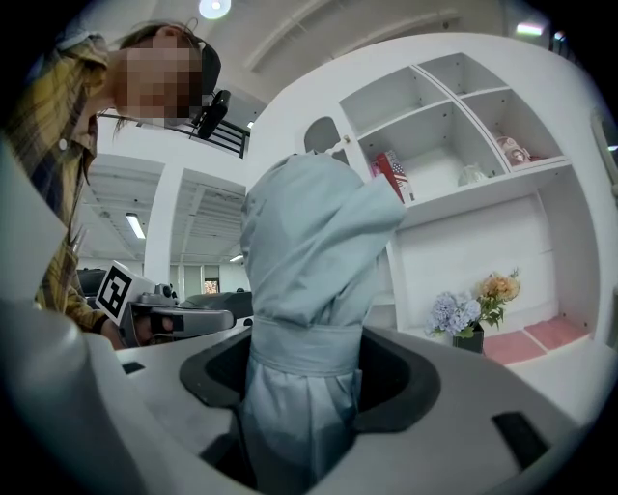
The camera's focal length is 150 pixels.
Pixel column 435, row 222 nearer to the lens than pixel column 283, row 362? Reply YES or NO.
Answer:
NO
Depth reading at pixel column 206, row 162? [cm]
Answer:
about 131 centimetres
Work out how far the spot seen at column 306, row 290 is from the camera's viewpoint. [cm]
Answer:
about 6 centimetres
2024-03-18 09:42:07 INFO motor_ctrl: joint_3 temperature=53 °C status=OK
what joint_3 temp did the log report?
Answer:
53 °C
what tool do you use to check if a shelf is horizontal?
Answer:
A spirit level
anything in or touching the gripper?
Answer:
A bundle of grey-blue fabric
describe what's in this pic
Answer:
A fisheye view of a grey-blue fabric bundle between dark gripper jaws, with a white shelf unit and flowers on the right and a person in a yellow plaid shirt on the left.
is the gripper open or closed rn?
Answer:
Partly open
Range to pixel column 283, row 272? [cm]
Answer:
about 6 centimetres
